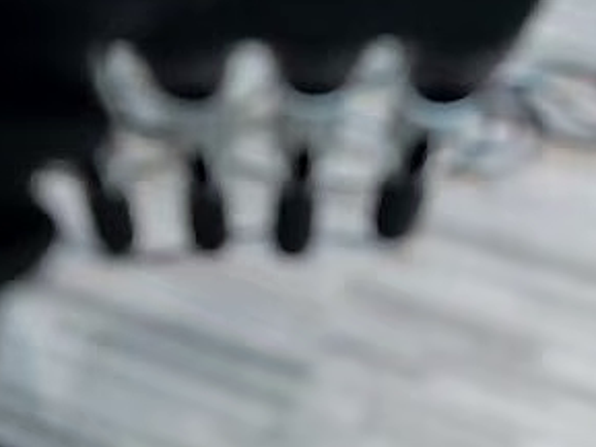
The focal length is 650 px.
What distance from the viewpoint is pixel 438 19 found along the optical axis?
0.093m

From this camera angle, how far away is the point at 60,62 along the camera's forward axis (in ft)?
0.216

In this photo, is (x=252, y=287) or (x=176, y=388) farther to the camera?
(x=252, y=287)

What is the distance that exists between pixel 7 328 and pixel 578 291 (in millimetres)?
620

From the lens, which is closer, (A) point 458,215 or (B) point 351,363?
(B) point 351,363

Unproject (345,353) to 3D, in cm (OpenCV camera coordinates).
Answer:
(5.0, 13.7, 68.1)

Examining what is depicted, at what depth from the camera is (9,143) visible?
6.7 centimetres

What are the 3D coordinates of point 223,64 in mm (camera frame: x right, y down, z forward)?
(-12, -25, 112)

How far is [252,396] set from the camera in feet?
2.129

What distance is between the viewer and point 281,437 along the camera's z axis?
626 mm

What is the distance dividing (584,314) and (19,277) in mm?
731

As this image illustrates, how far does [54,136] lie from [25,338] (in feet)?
2.193

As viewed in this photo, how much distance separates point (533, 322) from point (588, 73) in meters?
0.367

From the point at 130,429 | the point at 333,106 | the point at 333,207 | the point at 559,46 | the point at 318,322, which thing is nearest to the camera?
the point at 333,106

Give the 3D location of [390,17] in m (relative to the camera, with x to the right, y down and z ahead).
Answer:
(0.012, -0.026, 0.093)

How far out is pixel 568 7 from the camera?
0.968m

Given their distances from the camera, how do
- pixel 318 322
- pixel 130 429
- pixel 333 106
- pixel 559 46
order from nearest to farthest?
pixel 333 106
pixel 130 429
pixel 318 322
pixel 559 46

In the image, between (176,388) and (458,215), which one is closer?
(176,388)

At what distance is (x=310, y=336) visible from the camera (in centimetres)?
68.9

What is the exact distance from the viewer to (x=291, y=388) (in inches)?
25.83

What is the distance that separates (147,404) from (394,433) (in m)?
0.254

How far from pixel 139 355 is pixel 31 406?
4.76 inches

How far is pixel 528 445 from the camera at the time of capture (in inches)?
25.03
